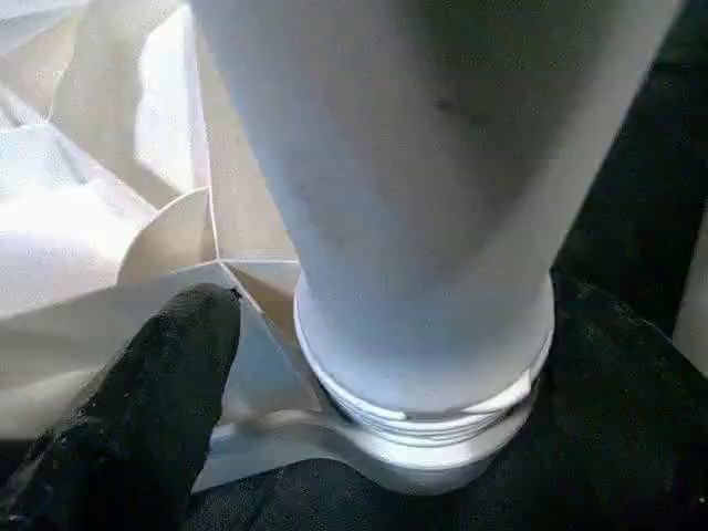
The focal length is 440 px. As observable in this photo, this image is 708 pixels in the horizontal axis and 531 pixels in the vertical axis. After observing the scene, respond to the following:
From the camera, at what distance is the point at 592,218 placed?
19.9 centimetres

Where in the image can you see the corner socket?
[443, 454]

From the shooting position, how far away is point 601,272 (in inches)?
6.94

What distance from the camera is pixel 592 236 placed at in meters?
0.190

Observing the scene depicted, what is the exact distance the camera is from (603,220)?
0.197 m
